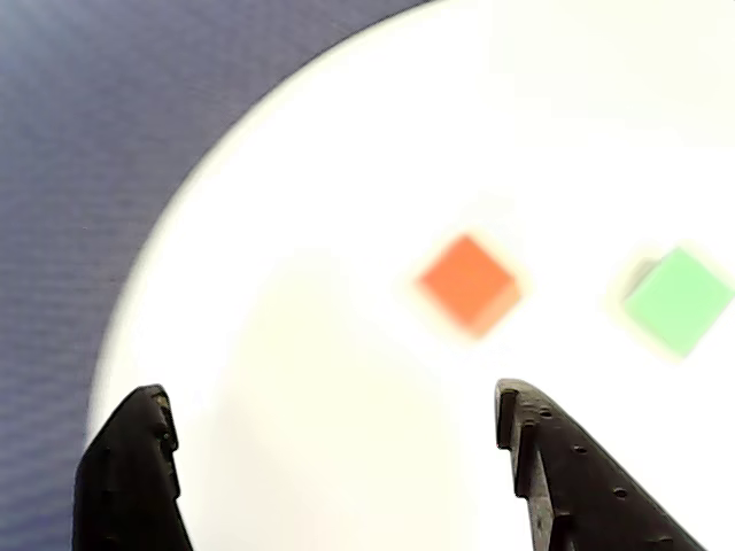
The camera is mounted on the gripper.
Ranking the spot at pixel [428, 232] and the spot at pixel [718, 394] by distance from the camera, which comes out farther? The spot at pixel [428, 232].
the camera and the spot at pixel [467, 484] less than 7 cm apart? No.
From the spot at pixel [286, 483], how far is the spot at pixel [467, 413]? 5.9 cm.
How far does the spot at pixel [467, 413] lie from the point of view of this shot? 17.6 cm.
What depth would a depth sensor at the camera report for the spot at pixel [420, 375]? 18.2 cm.
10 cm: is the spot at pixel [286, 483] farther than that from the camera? Yes.
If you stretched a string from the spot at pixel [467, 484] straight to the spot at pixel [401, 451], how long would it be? 2.2 cm.
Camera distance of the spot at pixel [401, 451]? 17.6 cm.
